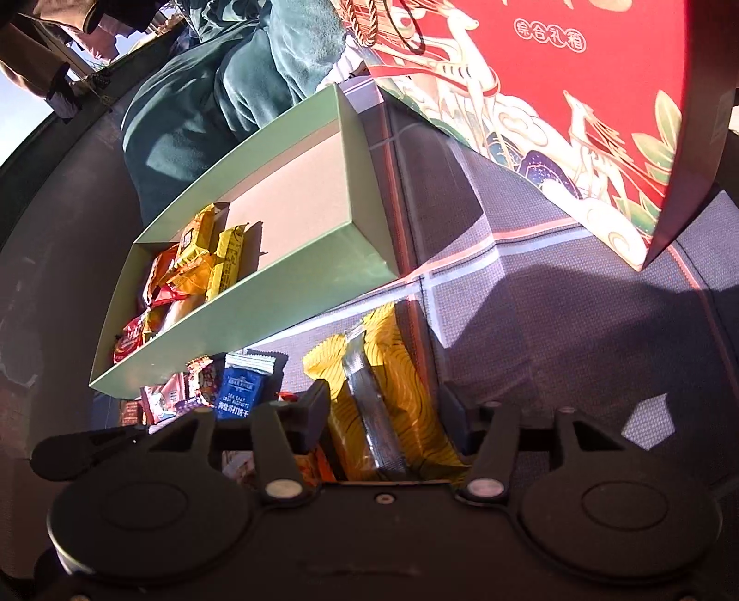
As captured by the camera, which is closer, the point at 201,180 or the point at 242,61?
the point at 201,180

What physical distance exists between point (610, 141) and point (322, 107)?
0.30m

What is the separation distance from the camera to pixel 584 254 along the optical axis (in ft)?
0.55

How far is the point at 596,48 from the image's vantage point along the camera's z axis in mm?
81

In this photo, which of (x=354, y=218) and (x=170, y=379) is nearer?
(x=354, y=218)

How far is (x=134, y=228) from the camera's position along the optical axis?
1090mm

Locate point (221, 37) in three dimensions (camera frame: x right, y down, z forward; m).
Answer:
(-0.440, -0.721, 0.640)

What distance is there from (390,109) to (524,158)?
0.20 metres

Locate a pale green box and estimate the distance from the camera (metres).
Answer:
(296,305), 0.220 metres

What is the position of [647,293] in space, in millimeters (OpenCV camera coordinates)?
(138, -5, 141)

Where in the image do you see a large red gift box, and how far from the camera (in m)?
[577,93], 0.110 m

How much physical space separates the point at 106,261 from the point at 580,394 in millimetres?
1385

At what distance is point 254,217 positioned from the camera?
34.7 centimetres

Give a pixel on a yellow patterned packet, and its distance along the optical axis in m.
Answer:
(388,397), 0.136 m

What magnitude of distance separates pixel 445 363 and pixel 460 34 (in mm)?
182

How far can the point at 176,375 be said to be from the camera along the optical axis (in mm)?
273

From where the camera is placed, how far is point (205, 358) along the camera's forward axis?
0.839 ft

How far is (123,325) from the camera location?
1.168ft

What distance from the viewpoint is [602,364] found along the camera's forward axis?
0.14m

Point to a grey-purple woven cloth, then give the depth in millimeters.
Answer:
[554, 314], 161 millimeters

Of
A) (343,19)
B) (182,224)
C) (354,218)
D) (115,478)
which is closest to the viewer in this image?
(115,478)

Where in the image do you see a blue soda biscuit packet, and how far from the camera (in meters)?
(240,389), 0.221 meters
